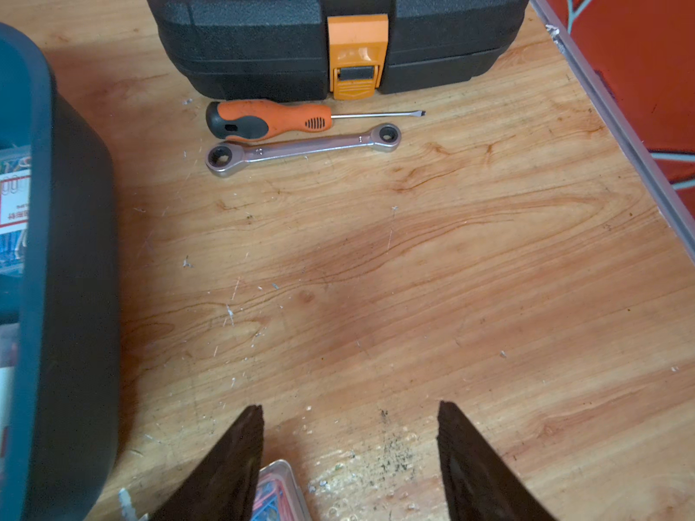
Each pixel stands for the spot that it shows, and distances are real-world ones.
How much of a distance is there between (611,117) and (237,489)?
1.266 feet

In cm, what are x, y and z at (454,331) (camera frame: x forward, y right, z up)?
(18.4, 6.7, -4.2)

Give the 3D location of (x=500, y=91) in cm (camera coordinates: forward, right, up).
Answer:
(23.5, 12.6, 12.9)

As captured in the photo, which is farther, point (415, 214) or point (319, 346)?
point (415, 214)

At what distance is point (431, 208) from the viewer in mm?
205

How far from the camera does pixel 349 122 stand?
8.68 inches

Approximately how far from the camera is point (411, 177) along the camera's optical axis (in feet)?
0.695

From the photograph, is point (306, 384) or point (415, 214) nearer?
point (306, 384)

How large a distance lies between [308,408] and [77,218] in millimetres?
148

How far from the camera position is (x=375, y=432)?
168 millimetres

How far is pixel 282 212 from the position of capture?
0.202 m

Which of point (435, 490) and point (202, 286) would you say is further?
point (202, 286)

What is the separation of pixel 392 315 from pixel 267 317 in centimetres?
7.8

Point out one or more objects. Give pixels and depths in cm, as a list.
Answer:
- screwdriver (268, 124): 19.9 cm
- wrench (301, 148): 21.0 cm

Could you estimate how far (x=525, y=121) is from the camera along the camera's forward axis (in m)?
0.228

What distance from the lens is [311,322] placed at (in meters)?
0.183

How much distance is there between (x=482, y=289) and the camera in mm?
191

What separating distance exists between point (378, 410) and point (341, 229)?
0.107m
